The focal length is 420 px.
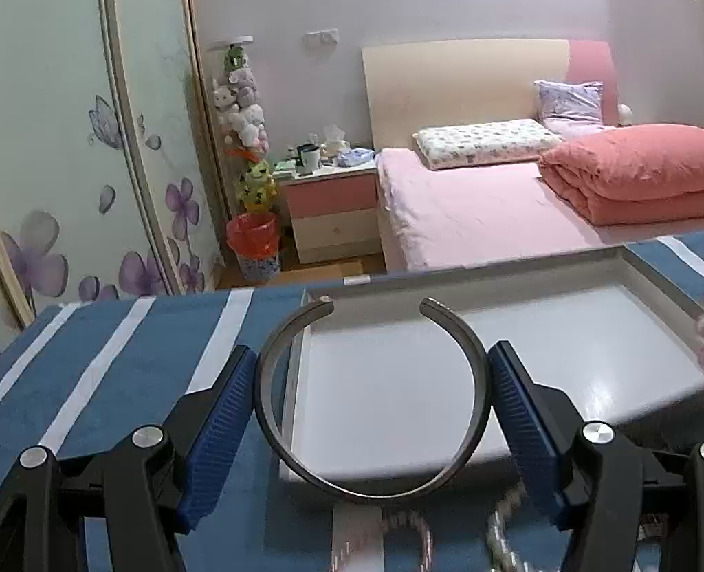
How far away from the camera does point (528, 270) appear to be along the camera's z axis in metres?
0.378

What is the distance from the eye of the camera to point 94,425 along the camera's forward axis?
29.5 centimetres

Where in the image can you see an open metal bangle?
[372,401]

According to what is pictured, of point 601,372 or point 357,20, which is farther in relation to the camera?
point 357,20

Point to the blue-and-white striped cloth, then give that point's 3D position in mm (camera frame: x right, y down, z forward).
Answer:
[100, 415], at (-214, 115, 305)

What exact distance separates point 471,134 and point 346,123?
66.8 centimetres

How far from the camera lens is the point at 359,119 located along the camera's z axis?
83.51 inches

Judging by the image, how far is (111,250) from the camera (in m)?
1.227

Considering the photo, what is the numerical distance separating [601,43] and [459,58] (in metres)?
0.908

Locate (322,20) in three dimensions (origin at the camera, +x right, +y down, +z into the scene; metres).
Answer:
(-0.166, -1.350, 1.871)

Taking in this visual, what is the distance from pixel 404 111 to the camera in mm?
2037

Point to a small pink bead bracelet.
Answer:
[379, 570]

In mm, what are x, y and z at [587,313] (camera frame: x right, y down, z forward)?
(209, 29, 337)

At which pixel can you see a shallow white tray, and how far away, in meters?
[581,346], 0.305 meters

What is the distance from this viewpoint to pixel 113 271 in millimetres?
1228

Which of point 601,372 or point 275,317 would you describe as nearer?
point 601,372

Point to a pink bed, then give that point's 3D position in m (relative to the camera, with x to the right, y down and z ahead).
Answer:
(478, 216), at (0.411, -0.222, 1.320)

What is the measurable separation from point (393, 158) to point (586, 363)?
5.998 feet

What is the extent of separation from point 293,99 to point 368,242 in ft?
2.802

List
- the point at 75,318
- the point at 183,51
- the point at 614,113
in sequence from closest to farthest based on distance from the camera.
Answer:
1. the point at 75,318
2. the point at 183,51
3. the point at 614,113

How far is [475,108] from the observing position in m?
2.021

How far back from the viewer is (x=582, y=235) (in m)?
1.111
